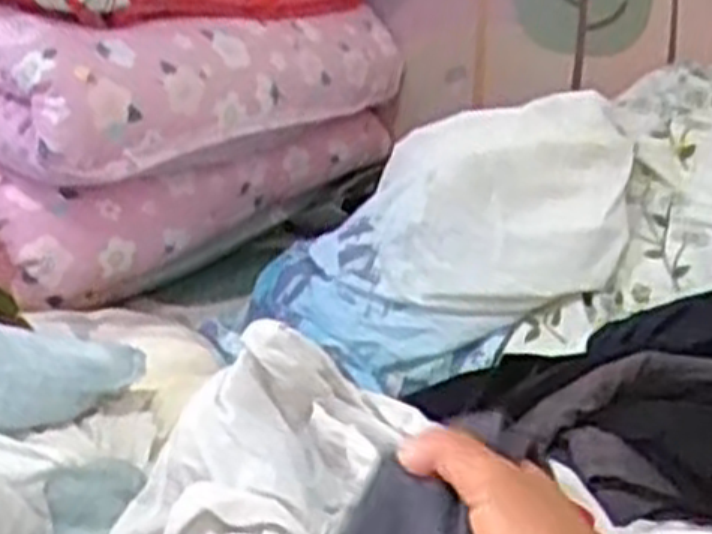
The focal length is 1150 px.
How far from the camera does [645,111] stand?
1.272 m

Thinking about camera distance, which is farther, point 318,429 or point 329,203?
point 329,203

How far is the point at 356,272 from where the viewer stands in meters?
1.166

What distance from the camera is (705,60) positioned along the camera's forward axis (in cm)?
135.7

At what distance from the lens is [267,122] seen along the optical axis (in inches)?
53.40

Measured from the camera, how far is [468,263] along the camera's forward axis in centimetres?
111.4

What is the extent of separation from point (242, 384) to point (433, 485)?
12.43 inches

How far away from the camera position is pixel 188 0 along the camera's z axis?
1.308 m

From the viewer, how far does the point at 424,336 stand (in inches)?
44.71

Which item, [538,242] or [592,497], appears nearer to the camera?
[592,497]

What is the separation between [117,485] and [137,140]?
0.462 metres

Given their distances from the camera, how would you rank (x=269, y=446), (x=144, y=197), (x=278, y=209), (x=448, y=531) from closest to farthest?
(x=448, y=531) → (x=269, y=446) → (x=144, y=197) → (x=278, y=209)

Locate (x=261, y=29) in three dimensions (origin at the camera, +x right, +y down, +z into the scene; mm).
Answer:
(-109, -274, 1334)

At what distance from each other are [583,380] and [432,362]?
0.298 meters

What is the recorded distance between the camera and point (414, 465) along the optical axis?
17.19 inches

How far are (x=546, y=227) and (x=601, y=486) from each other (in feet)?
1.287

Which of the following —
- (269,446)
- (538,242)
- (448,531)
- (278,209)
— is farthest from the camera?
(278,209)

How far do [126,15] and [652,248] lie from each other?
0.595 m

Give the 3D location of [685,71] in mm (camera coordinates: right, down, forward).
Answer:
(386, -229, 1343)

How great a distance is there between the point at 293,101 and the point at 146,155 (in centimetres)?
23.6

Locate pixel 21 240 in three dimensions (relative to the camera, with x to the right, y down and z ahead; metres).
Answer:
(-0.341, -0.027, 1.182)

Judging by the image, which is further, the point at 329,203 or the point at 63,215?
the point at 329,203

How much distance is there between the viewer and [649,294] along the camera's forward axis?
1085mm
